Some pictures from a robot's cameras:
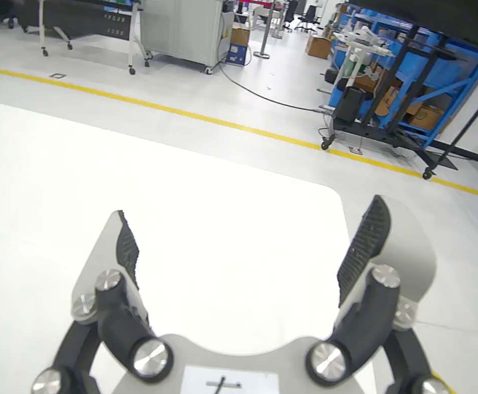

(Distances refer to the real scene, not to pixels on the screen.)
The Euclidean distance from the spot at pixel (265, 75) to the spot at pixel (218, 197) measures 3.8 m.
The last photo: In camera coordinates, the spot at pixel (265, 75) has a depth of 3.7 m.
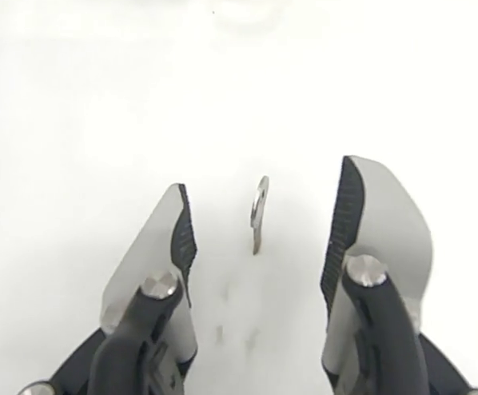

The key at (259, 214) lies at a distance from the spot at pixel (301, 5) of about 0.1 m.
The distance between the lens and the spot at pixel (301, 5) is 0.2 m.
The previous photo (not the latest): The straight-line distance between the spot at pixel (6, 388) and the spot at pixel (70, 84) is 3.0 m.
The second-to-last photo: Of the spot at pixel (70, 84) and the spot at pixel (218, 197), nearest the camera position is the spot at pixel (218, 197).
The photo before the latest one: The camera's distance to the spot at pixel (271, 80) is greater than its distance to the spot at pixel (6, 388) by 3.4 m.
